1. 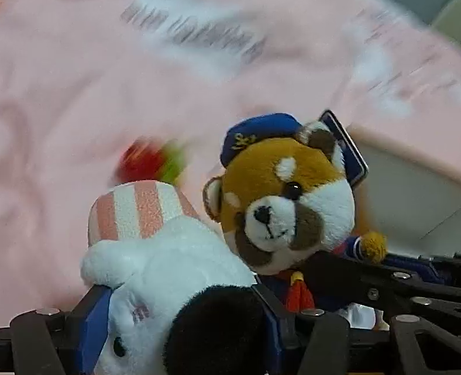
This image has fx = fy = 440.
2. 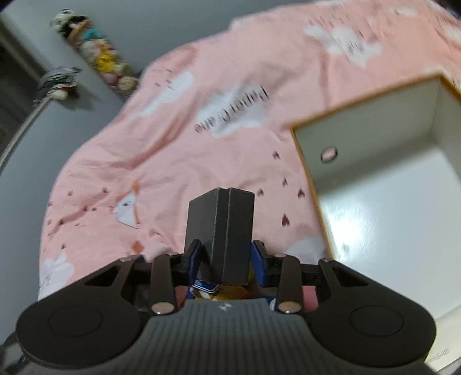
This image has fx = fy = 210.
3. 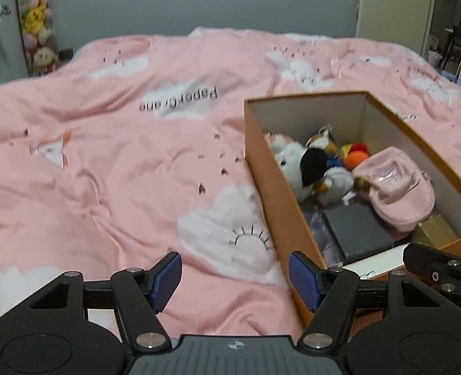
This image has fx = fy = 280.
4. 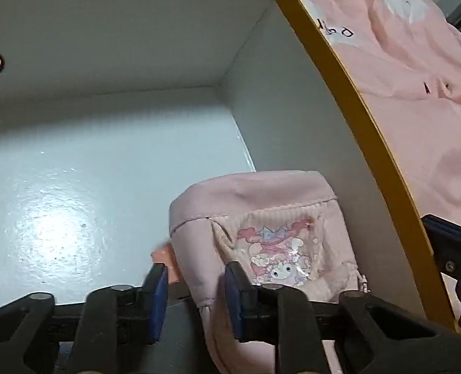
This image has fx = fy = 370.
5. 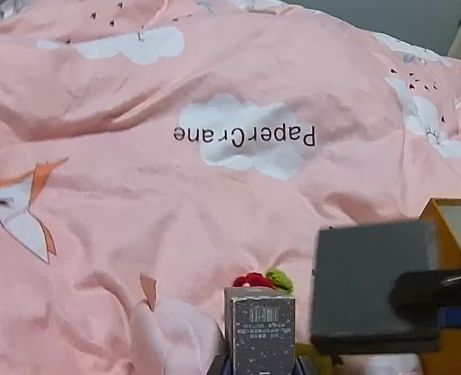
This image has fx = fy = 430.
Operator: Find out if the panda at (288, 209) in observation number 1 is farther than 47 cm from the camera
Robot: No.
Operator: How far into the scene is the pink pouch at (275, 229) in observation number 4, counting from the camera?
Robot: 18.7 cm.
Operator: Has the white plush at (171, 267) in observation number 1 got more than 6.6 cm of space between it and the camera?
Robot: Yes.
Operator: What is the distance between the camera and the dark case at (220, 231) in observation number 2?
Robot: 12.6 cm.
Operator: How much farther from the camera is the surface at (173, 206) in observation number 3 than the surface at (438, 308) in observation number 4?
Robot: 20.3 cm.
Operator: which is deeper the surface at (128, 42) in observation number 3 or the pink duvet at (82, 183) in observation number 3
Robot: The surface at (128, 42) in observation number 3.
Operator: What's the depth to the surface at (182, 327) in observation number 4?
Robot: 18.7 cm.
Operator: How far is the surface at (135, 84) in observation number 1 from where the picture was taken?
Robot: 42.1 cm.
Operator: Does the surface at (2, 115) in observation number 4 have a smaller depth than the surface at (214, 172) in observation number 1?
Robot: Yes.
